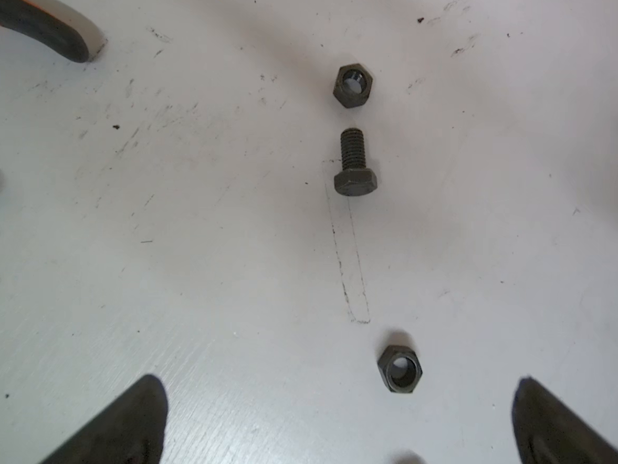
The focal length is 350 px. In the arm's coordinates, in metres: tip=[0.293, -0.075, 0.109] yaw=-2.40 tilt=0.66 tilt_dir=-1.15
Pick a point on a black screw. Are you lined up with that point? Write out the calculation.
Black screw: at (355, 166)
Going straight down, the gripper lands at: (293, 330)
Offset right in the picture ≈ 0.031 m
Offset up in the picture ≈ 0.083 m
Picture right, in the arm's axes = (cos(yaw), sin(yaw)) = (cos(-2.40), sin(-2.40)) = (-0.737, -0.675)
Picture up, in the arm's axes = (-sin(yaw), cos(yaw)) = (0.675, -0.737)
Move = offset right × picture right + offset up × picture up = 0.031 × (-0.737, -0.675) + 0.083 × (0.675, -0.737) = (0.033, -0.082) m
Target = tip + move = (0.293, -0.075) + (0.033, -0.082) = (0.326, -0.157) m
Distance to move = √(0.033² + (-0.082)²) = 0.088 m
Lined up (within 0.02 m)? 0.088 ≥ 0.02, so no
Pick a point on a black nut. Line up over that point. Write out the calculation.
Black nut: at (400, 369)
Going straight down, the gripper lands at: (293, 330)
Offset right in the picture ≈ 0.058 m
Offset up in the picture ≈ -0.021 m
Picture right, in the arm's axes = (cos(yaw), sin(yaw)) = (cos(-2.40), sin(-2.40)) = (-0.737, -0.675)
Picture up, in the arm's axes = (-sin(yaw), cos(yaw)) = (0.675, -0.737)
Move = offset right × picture right + offset up × picture up = 0.058 × (-0.737, -0.675) + (-0.021) × (0.675, -0.737) = (-0.057, -0.024) m
Target = tip + move = (0.293, -0.075) + (-0.057, -0.024) = (0.236, -0.099) m
Distance to move = √((-0.057)² + (-0.024)²) = 0.062 m
Lined up already (within 0.02 m)? 0.062 ≥ 0.02, so no
